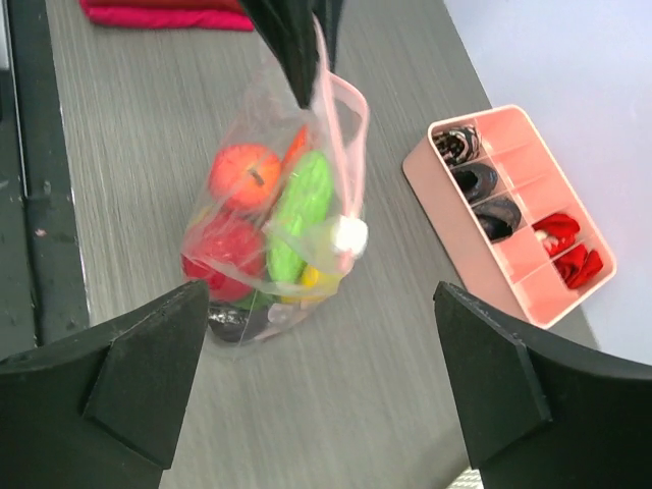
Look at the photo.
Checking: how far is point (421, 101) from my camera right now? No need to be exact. approx. 67 cm
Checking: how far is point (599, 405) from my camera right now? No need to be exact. approx. 6 cm
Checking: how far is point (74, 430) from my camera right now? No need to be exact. approx. 7 cm
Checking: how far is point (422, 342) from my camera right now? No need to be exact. approx. 51 cm
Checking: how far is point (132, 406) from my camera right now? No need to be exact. approx. 9 cm
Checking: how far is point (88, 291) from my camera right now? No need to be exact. approx. 38 cm
